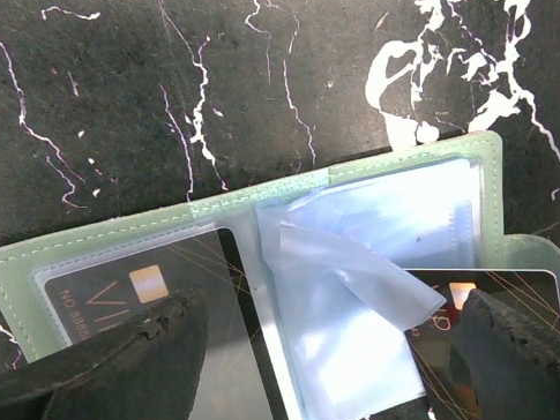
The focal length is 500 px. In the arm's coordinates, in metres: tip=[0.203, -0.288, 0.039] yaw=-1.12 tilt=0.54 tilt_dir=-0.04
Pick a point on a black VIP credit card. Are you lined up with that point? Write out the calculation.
Black VIP credit card: at (524, 290)
Where the gripper would land: (322, 277)
Gap right in the picture ≈ 0.055 m
Gap up in the picture ≈ 0.002 m
Picture right, in the arm's axes = (cos(yaw), sin(yaw)) = (cos(-1.12), sin(-1.12)) = (0.436, -0.900)
Picture up, in the arm's axes = (-sin(yaw), cos(yaw)) = (0.900, 0.436)
Move = gap right × picture right + gap up × picture up = 0.055 × (0.436, -0.900) + 0.002 × (0.900, 0.436) = (0.026, -0.049) m
Goal = tip + move = (0.203, -0.288) + (0.026, -0.049) = (0.229, -0.337) m
Distance to move = √(0.026² + (-0.049)²) = 0.055 m
Lined up (within 0.02 m)? 0.055 ≥ 0.02, so no
